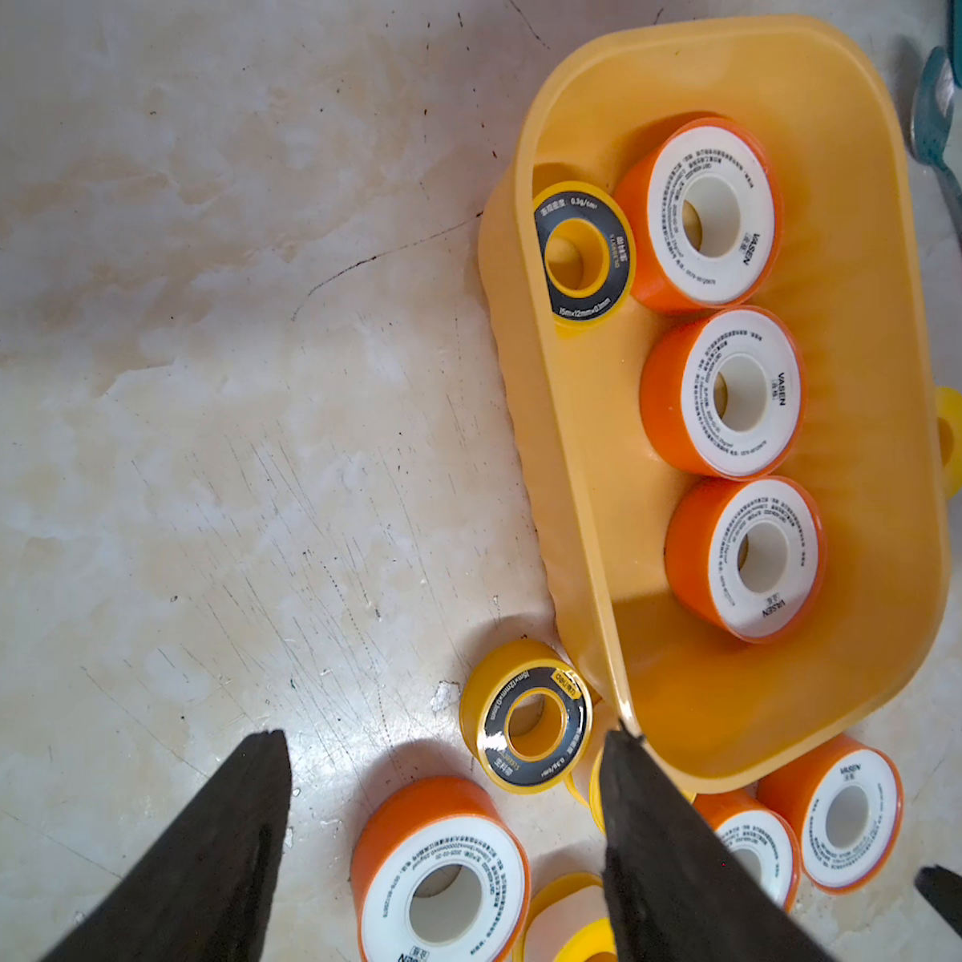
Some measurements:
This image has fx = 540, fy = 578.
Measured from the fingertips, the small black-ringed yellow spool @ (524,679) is 5.2 inches away.
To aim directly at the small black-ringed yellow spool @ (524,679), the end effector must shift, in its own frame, down.
